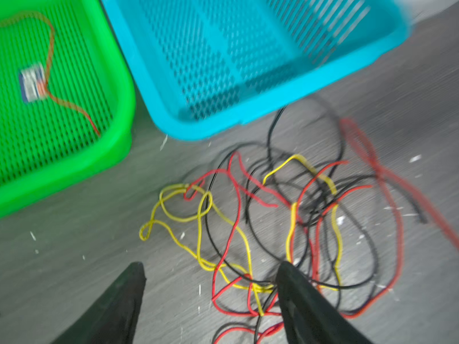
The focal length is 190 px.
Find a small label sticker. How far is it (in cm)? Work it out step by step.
Pixel: (32, 75)
Edge pixels: (20, 85), (45, 81)
Span in the image = sqrt((45 - 20)**2 + (85 - 81)**2) = 25 px
Actual span ~ 3.4 cm
Distance from the camera = focal length * actual span / span in the image = 190 * 3.4 / 25 = 25.8 cm
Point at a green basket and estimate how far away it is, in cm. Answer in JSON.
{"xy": [9, 149], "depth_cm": 24.3}
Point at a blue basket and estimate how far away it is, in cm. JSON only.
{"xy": [223, 60], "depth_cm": 28.6}
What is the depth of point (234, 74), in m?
0.279
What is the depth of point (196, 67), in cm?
28.0
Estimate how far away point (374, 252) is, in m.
0.225
